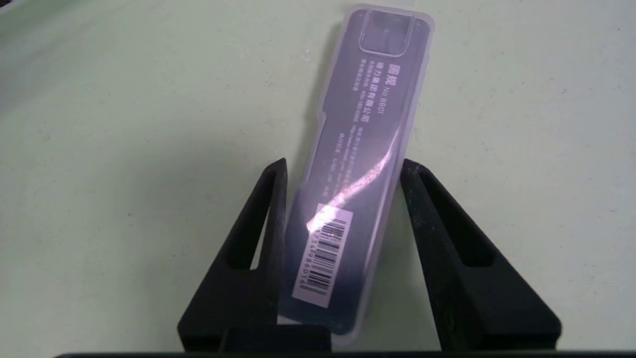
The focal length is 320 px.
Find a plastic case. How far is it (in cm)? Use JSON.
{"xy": [341, 205], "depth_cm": 12.5}
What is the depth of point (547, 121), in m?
0.12
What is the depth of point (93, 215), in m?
0.14
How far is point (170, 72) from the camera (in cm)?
14.6
